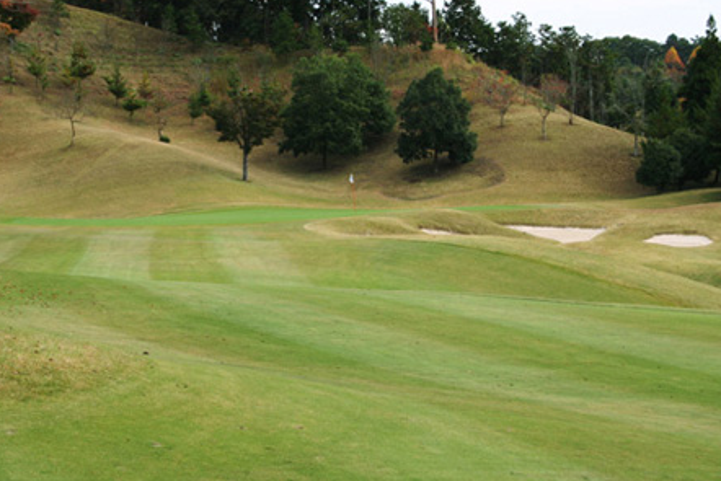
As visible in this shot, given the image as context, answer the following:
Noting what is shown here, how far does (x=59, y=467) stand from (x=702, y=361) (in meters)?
12.3

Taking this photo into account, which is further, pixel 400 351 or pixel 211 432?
pixel 400 351

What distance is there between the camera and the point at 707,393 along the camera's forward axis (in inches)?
516

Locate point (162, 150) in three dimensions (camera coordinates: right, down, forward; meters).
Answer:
(-18.16, -8.23, 72.63)

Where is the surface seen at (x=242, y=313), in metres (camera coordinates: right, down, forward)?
(-2.59, 1.60, 17.49)

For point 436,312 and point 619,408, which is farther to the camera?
point 436,312

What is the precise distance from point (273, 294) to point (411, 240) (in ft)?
40.7

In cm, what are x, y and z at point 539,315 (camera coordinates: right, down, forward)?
(436, 183, 1947)

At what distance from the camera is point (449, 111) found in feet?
256

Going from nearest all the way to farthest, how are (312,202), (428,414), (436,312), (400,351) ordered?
(428,414) < (400,351) < (436,312) < (312,202)

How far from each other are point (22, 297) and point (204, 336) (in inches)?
190

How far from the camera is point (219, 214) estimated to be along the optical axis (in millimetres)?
50104

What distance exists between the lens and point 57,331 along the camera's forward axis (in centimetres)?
1385

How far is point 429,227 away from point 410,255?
13365 millimetres

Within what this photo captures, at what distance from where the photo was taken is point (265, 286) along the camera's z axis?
2236 cm

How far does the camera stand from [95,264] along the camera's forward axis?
2709 centimetres

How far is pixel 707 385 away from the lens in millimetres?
13588

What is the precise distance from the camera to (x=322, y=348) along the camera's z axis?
1497cm

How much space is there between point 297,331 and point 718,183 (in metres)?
65.8

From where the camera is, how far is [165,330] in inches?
619

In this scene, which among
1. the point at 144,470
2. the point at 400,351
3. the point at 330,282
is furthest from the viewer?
the point at 330,282

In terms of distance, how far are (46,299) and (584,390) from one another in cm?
1139
